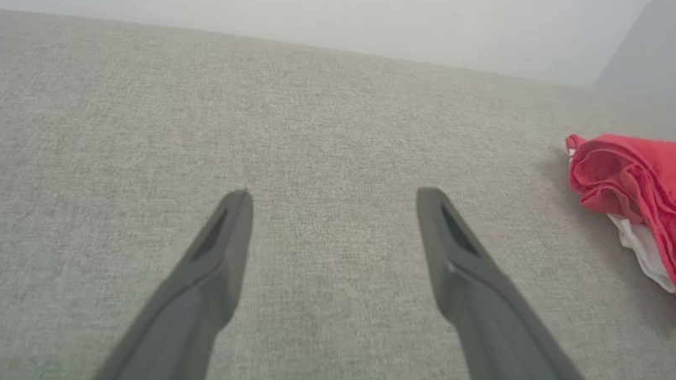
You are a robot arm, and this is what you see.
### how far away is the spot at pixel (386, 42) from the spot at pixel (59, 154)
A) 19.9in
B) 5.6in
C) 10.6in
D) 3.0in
A)

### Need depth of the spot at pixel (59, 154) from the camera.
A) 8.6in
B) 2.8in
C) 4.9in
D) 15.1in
A)

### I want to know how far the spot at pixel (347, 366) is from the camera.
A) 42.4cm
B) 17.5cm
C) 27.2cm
B)

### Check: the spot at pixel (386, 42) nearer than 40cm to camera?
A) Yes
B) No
B)

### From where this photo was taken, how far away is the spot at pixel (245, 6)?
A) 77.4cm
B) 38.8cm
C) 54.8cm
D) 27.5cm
C)

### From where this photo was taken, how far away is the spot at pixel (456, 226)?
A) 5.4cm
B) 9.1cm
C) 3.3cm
B)

